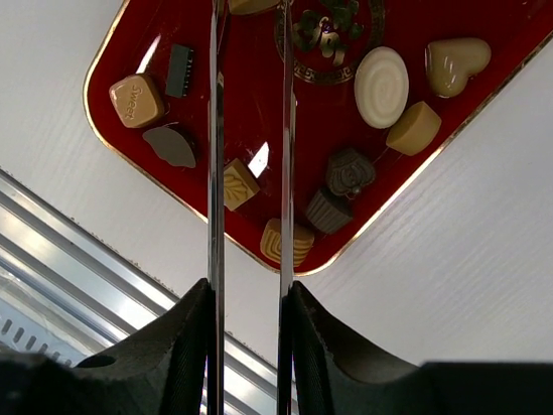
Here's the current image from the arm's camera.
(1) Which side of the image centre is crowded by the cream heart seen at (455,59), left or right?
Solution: right
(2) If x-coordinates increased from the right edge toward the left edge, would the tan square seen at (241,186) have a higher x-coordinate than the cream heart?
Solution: yes
